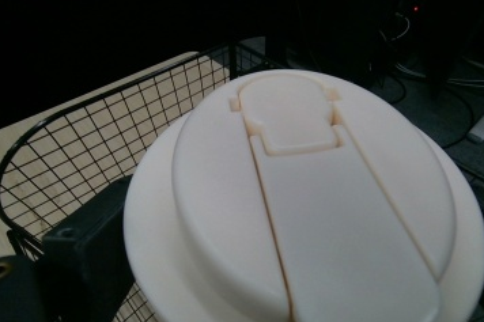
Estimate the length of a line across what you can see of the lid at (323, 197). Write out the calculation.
True size ≈ 8.4 cm
Endpoints: (127, 197), (473, 197)
Size in pixels = 473 − 127 = 346 px
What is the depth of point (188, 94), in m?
0.462
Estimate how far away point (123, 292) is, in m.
0.073
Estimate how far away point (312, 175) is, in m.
0.065
